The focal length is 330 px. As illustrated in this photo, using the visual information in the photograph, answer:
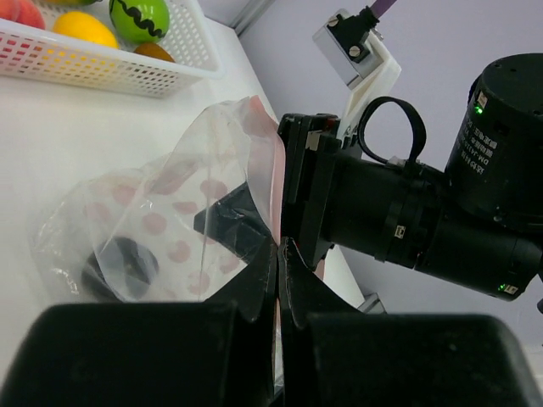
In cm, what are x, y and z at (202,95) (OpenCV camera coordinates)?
(-13.3, -19.6, 59.7)

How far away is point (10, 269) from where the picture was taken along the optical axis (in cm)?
28.9

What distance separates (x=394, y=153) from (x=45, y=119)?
1.853ft

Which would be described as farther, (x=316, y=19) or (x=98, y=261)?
(x=316, y=19)

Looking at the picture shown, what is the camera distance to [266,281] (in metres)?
0.094

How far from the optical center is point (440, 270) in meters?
0.174

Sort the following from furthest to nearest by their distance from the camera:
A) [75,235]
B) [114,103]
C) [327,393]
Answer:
[114,103]
[75,235]
[327,393]

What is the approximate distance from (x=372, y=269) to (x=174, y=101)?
508mm

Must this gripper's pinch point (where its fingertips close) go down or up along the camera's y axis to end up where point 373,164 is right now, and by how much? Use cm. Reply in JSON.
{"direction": "up", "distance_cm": 4.2}

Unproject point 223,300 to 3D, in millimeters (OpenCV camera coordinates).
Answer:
(-13, 23, 79)

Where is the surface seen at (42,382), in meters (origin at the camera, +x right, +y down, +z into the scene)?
(-0.021, 0.016, 0.030)

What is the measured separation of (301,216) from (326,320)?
158 millimetres

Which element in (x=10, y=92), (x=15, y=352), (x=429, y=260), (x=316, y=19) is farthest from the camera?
(x=316, y=19)

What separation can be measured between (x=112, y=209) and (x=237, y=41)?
609 mm

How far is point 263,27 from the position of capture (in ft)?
2.612

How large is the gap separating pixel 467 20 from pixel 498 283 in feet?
1.841

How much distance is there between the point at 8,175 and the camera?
0.319 meters

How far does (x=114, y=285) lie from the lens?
1.006 feet

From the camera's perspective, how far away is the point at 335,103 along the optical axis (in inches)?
27.86

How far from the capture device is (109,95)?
45.0 centimetres

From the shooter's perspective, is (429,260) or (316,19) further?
(316,19)

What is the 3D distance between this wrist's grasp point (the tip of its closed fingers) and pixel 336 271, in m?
0.529

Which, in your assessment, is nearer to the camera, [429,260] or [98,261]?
[429,260]

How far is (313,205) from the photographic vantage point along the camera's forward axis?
183 mm

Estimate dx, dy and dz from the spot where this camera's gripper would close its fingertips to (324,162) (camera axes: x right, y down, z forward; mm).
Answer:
(24, -41, 24)

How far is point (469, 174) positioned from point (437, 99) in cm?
52.7

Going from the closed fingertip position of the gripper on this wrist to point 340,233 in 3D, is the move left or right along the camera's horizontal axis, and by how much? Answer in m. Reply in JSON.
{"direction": "right", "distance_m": 0.037}
